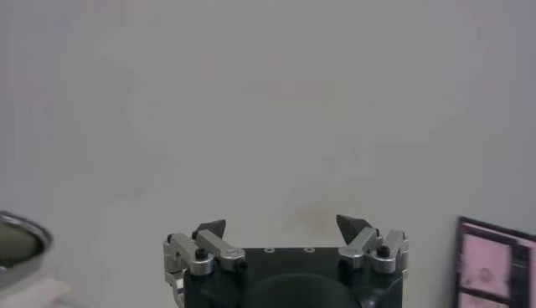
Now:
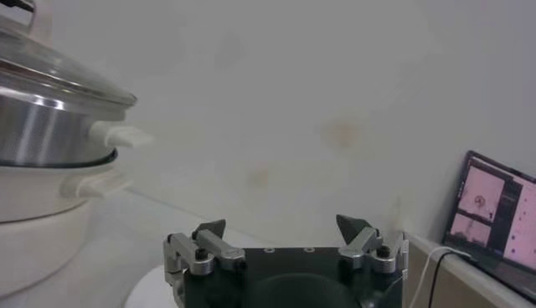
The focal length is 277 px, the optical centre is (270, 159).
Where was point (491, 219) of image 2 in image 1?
[504, 295]
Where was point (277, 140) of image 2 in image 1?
[245, 233]
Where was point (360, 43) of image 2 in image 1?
[318, 124]
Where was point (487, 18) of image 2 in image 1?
[442, 82]
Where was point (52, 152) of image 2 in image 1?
out of view
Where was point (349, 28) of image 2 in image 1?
[304, 110]
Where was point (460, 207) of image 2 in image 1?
[463, 285]
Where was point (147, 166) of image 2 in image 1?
[109, 279]
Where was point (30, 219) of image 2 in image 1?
out of view
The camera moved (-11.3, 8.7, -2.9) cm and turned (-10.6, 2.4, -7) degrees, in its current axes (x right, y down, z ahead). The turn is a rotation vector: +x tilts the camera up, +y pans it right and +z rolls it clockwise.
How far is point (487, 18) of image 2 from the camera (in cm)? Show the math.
In image 1: (442, 82)
Lens distortion: small
With the camera's turn undone = (442, 82) rotated by (10.6, -2.4, 7) degrees = (448, 49)
Disparity in x = 448 − 487 = -39 px
Pixels from centre = 448 − 270 = 178 px
Depth = (focal length × move right − pixels from centre × move ahead) / disparity = (277 × (-11.3) − 178 × (-2.9)) / (-39) = (-3130.1 − (-516.2)) / (-39) = -2613.9 / (-39) = 67.0 cm
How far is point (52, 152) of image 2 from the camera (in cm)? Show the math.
In image 1: out of view, so can't triangulate
Depth ≈ 25.2 cm
